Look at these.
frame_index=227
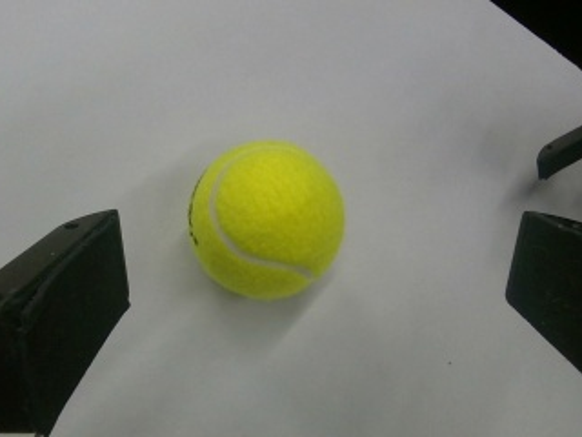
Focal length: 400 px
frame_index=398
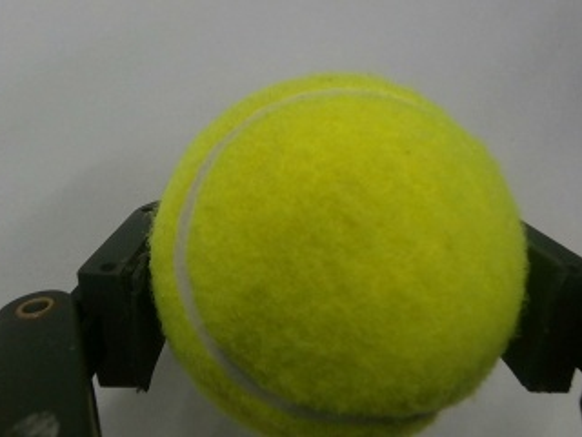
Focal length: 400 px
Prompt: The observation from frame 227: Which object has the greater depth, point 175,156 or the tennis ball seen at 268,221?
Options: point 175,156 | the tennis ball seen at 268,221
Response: point 175,156

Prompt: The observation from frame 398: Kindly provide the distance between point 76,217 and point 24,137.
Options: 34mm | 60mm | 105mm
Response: 34mm

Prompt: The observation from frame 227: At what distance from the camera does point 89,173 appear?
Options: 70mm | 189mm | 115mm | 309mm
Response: 189mm

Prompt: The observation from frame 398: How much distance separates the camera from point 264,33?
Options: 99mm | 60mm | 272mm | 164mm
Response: 164mm

